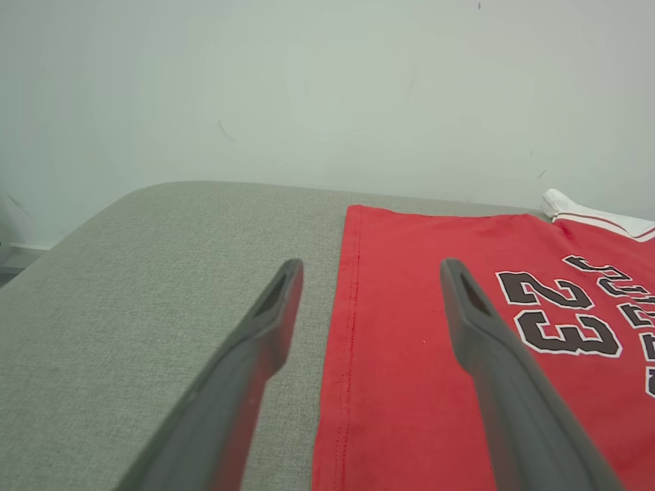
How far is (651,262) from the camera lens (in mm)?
318

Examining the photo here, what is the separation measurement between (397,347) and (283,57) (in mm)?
465

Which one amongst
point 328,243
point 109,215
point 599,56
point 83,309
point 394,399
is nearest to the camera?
point 394,399

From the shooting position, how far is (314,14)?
1.577ft

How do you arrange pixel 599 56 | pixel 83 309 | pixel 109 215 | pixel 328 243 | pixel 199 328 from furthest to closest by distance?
1. pixel 599 56
2. pixel 109 215
3. pixel 328 243
4. pixel 83 309
5. pixel 199 328

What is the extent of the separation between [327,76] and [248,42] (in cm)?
12.4

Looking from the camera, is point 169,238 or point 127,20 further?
point 127,20

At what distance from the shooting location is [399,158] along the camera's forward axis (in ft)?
1.906

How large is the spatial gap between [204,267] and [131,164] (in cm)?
44.2

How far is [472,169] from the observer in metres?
0.578

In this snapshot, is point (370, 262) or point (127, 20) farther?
point (127, 20)

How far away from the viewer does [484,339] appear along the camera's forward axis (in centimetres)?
7.3

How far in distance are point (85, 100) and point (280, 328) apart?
0.675m

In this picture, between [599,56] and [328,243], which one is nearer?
[328,243]

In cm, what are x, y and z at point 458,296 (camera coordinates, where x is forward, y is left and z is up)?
(8.5, -3.3, -1.3)

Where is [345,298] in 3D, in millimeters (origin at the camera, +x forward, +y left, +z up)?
(268, -14, -40)

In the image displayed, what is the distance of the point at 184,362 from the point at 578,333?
0.905ft

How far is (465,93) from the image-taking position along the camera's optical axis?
20.16 inches

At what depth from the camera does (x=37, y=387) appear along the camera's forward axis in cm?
22.2

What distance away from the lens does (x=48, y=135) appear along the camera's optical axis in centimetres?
62.1

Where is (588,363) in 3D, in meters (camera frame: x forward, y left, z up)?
(0.220, -0.179, -0.082)

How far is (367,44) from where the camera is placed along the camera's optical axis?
0.493 meters

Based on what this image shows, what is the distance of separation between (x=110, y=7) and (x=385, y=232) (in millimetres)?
521
